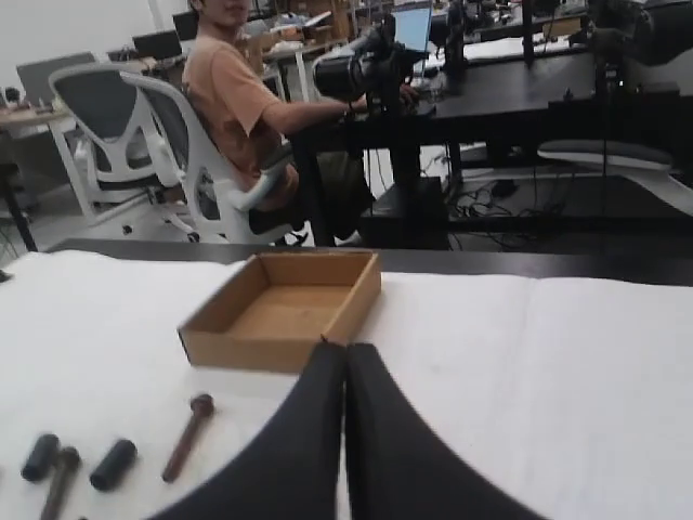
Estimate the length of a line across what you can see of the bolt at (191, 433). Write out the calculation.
Actual size ≈ 7.2 cm
Edge pixels: (172, 482), (207, 394)
Apparent size = √((207 − 172)² + (482 − 394)²) = 95 px
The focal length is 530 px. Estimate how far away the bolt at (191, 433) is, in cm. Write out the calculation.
Depth = focal length × actual size ÷ apparent size = 530 × 7.2 ÷ 95 = 40.2 cm
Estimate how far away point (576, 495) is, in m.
0.313
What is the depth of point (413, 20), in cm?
172.6
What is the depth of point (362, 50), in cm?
124.7
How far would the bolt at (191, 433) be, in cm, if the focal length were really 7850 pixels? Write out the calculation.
Depth = focal length × actual size ÷ apparent size = 7850 × 7.2 ÷ 95 = 594.9 cm
